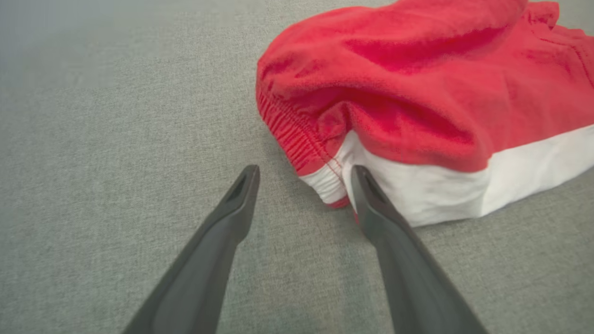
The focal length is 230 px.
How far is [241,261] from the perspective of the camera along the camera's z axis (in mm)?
124

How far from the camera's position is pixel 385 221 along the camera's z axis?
0.250 ft

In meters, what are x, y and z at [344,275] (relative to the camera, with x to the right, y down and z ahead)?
(0.024, 0.056, 0.121)

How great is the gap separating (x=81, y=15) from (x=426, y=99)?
41.3 cm

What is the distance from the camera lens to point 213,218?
0.077 meters

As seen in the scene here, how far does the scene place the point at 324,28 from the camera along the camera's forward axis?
0.103m

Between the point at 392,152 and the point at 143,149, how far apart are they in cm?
15.8

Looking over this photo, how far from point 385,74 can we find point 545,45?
0.685 feet

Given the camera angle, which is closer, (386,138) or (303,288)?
(386,138)

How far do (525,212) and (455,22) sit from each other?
11.8cm

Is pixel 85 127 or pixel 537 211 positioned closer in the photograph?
pixel 537 211

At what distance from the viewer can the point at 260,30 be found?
220 mm

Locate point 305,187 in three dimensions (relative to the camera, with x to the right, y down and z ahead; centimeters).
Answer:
(0.5, 1.3, 14.1)

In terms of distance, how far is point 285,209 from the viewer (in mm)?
135

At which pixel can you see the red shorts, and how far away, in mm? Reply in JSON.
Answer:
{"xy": [418, 91], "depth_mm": 88}

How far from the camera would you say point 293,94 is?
0.100 m

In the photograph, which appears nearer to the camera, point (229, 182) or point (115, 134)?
point (229, 182)

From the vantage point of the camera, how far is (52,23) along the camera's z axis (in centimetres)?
26.5
